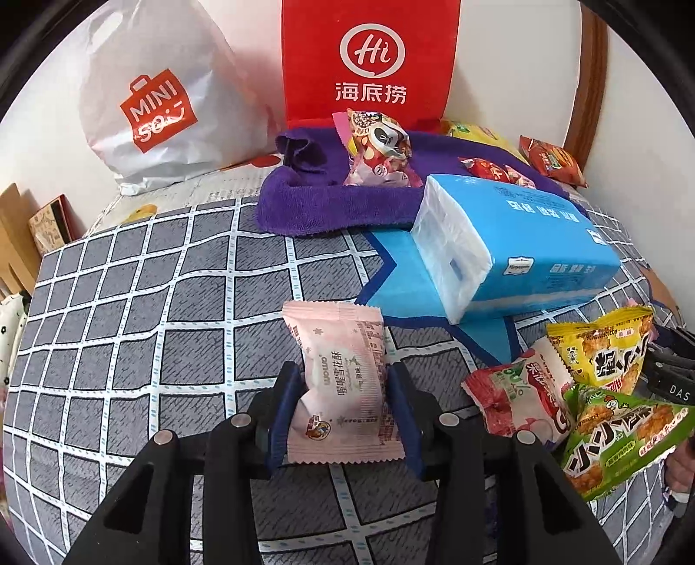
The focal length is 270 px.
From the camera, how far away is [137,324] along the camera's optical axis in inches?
5.36

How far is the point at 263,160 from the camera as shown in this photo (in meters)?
0.31

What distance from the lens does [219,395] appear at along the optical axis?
11.4 cm

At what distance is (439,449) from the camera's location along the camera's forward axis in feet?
0.22

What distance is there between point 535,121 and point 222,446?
2.433 feet

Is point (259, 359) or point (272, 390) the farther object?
point (259, 359)

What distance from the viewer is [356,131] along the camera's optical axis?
193 millimetres

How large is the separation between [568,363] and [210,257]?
0.24 meters

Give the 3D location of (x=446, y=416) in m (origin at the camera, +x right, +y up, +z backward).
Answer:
(0.033, -0.036, -0.075)

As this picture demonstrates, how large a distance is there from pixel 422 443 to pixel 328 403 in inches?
1.78

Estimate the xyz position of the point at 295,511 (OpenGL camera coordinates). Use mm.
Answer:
(-19, -83, -81)

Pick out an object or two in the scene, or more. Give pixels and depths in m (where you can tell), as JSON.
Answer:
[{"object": "checked bedcover", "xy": [130, 304], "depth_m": 0.145}, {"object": "white bag", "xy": [160, 108], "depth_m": 0.195}, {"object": "panda snack bag", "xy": [378, 147], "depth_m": 0.176}, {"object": "pale pink snack packet", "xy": [339, 343], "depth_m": 0.118}, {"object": "red paper bag", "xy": [369, 60]}, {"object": "purple towel", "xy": [329, 204], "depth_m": 0.171}]

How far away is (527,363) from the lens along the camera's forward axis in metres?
0.11

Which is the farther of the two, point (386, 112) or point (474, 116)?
point (474, 116)

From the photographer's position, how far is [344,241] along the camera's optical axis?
18.8 centimetres

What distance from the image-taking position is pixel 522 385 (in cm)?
10.2

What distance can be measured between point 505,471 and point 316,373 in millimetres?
81

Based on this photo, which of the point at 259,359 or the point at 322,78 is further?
the point at 322,78
